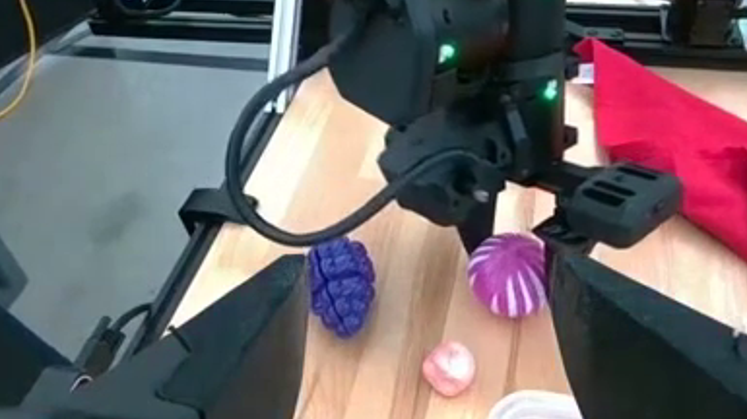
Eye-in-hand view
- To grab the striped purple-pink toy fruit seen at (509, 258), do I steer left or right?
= right
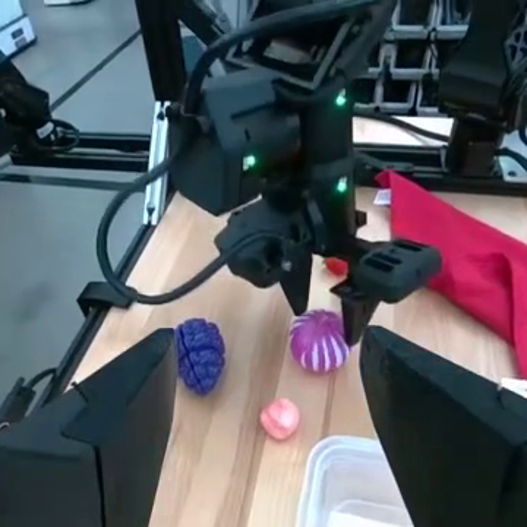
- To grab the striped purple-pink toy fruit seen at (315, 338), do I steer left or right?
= right
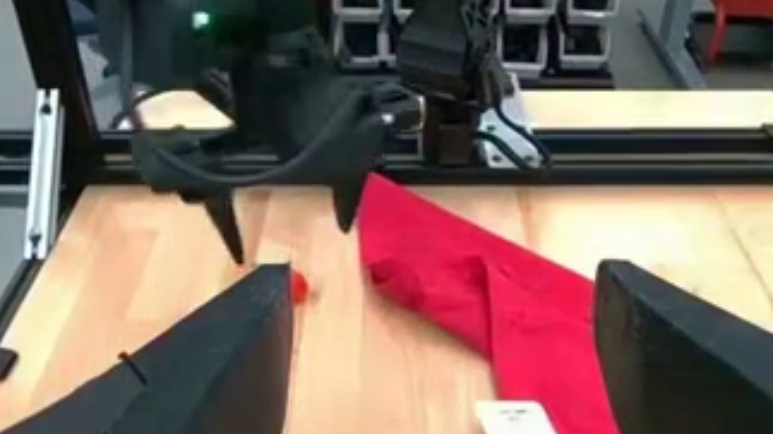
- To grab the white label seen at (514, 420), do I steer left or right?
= right
